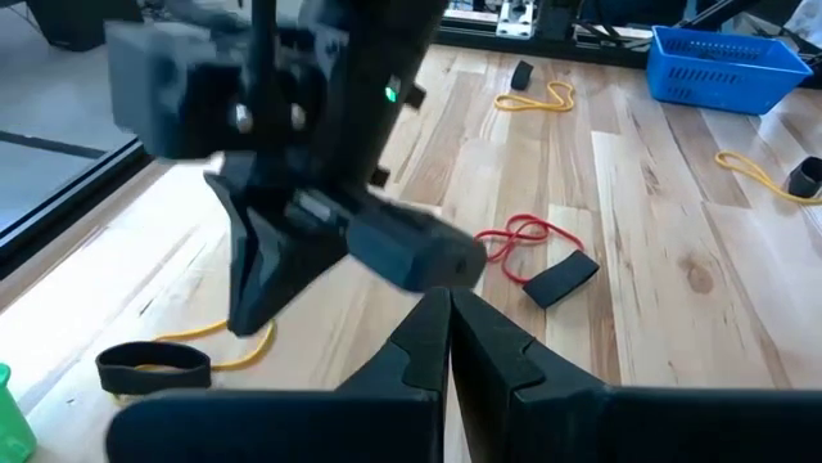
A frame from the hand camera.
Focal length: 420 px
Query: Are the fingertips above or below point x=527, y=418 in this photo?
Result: Above.
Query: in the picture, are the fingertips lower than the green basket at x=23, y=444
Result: No.
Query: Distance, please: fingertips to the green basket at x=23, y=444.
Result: 9.0 inches.
